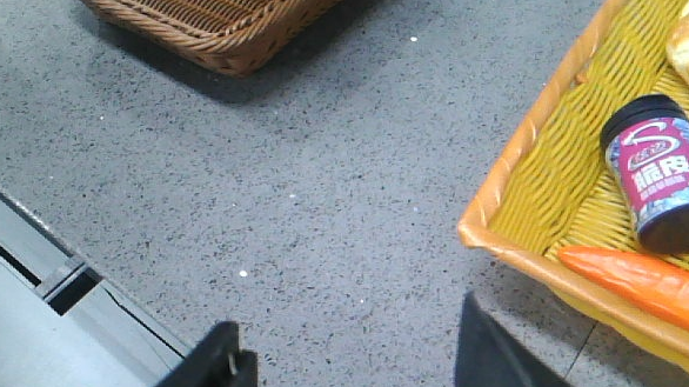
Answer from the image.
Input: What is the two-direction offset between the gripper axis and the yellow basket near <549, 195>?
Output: Right: 0.111 meters, down: 0.039 meters.
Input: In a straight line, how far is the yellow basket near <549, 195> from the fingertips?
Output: Approx. 0.235 meters.
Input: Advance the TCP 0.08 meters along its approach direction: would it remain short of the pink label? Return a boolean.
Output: True
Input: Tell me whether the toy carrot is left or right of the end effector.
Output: Right.
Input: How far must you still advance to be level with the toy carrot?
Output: Approx. 0.152 meters.
